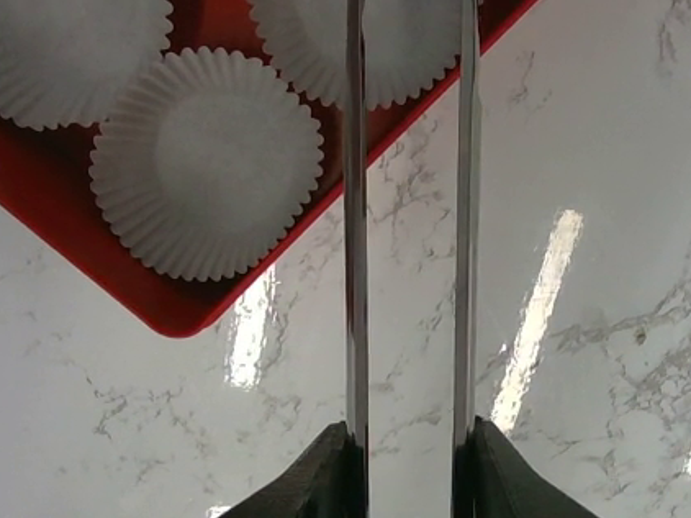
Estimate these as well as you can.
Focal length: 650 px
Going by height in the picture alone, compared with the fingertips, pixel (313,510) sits lower.
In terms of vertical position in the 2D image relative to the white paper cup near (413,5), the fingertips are further down.
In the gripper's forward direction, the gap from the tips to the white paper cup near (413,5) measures 141 millimeters.
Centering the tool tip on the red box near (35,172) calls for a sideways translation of 124 millimeters to the left.
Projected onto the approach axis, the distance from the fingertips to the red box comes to 99 millimeters.
